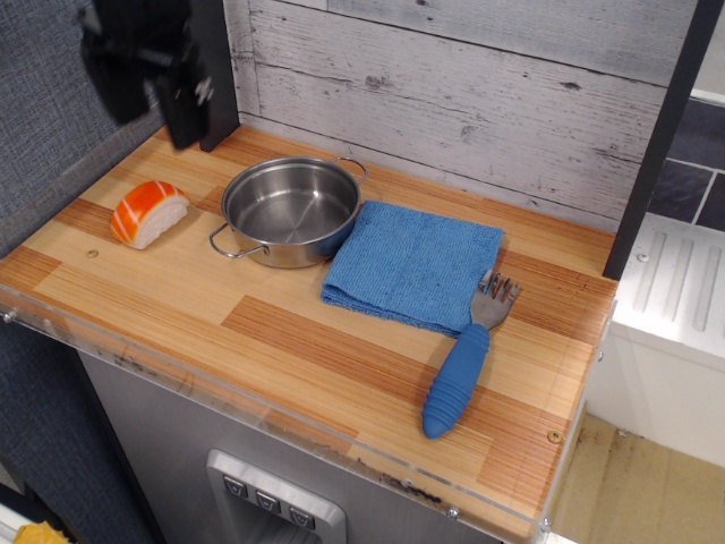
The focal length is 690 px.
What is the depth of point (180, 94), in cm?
38.9
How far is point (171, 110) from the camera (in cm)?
39.1
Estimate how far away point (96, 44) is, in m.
0.414
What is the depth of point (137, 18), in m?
0.377
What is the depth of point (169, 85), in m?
0.380
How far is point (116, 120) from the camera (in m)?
0.442
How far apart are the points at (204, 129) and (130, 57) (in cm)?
5.9
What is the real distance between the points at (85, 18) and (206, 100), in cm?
8.8
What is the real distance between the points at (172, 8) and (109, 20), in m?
0.036
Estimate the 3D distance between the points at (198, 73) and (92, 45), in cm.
7.6
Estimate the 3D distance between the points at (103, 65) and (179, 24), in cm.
5.7
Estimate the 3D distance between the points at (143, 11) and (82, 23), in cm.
5.3
